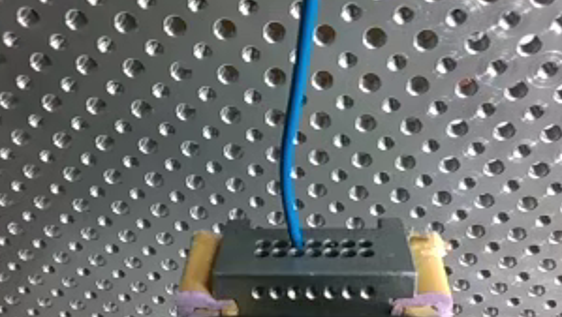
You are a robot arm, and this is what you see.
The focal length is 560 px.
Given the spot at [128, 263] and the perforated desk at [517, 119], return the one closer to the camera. perforated desk at [517, 119]
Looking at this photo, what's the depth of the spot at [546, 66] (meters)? 0.224
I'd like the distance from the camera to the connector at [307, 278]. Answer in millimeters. 107
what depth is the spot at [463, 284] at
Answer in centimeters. 30.3
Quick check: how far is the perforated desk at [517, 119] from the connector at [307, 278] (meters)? 0.166
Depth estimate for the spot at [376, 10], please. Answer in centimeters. 21.6
